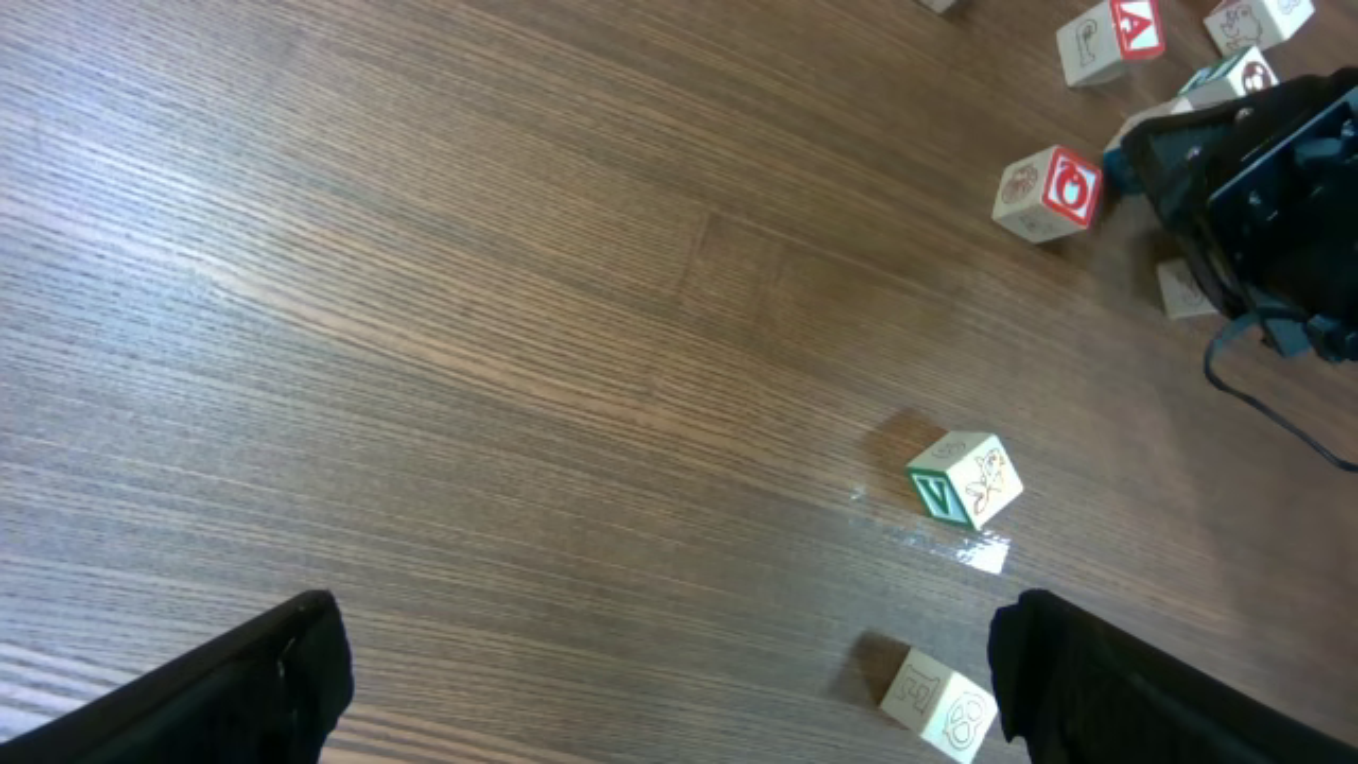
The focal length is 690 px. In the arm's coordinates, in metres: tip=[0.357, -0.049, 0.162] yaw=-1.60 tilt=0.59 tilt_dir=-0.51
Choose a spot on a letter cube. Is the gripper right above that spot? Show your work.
Letter cube: at (936, 701)
Where the gripper would land: (538, 499)
Gap right in the image ≈ 0.157 m
Gap up in the image ≈ -0.082 m
Image right, in the arm's axes = (cos(yaw), sin(yaw)) = (cos(-1.60), sin(-1.60)) = (-0.029, -1.000)
Image up, in the arm's axes = (-sin(yaw), cos(yaw)) = (1.000, -0.029)
Move = gap right × image right + gap up × image up = 0.157 × (-0.029, -1.000) + (-0.082) × (1.000, -0.029) = (-0.087, -0.155) m
New position = tip + move = (0.357, -0.049) + (-0.087, -0.155) = (0.270, -0.204) m
Length of the move = √((-0.087)² + (-0.155)²) = 0.178 m
Lined up (within 0.02 m)? 0.178 ≥ 0.02, so no
